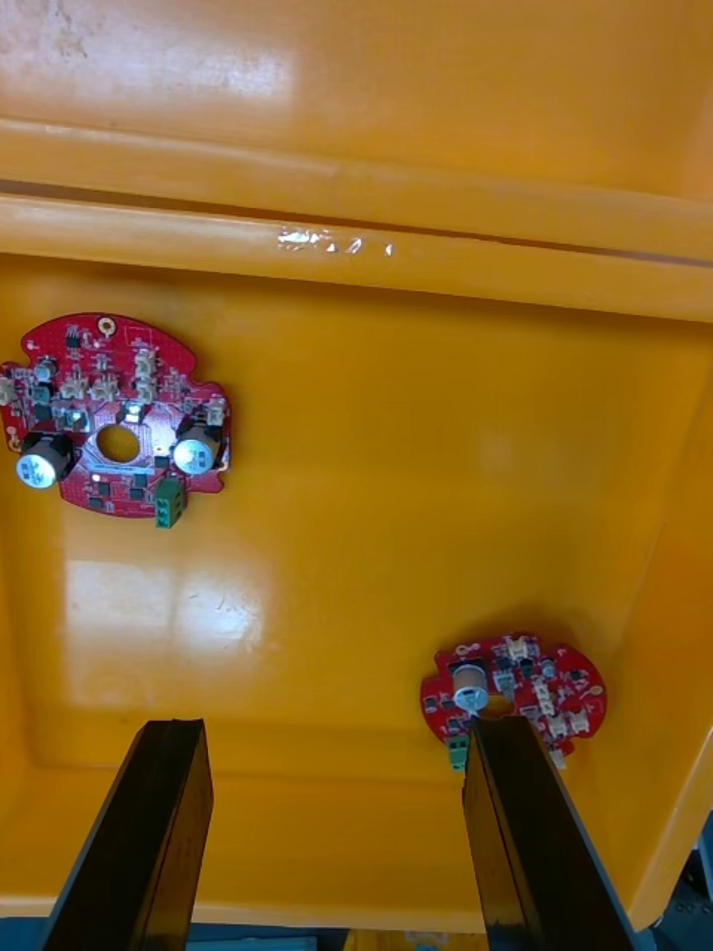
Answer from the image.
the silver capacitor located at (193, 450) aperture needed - 0.7 in.
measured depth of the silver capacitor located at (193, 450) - 8.7 in.
